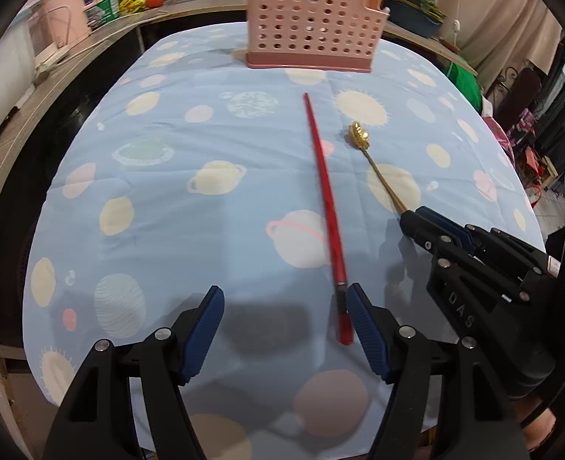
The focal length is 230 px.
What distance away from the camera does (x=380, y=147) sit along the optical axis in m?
0.196

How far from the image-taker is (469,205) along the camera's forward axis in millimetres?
179

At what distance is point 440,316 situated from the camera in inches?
5.29

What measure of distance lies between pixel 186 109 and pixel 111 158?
3.66 inches

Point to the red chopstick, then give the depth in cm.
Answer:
(326, 208), 16.2 cm

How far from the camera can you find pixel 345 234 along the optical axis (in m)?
0.156

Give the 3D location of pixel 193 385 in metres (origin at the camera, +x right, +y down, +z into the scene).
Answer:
(-0.055, 0.096, 0.108)

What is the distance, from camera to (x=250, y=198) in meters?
0.163

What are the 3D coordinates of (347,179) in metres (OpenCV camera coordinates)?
(0.052, -0.041, 0.176)

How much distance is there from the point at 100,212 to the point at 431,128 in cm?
36.8

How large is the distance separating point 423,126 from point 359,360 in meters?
0.262

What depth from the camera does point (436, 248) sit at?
117mm

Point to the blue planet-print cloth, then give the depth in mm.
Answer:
[172,208], 155 mm

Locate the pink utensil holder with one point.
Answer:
(313,26)

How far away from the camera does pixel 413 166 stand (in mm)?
191

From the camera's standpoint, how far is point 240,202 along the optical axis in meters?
0.161

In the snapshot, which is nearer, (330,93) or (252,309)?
(252,309)

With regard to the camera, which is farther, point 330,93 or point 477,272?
point 330,93

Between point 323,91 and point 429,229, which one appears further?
point 323,91

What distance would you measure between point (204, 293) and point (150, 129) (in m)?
0.174
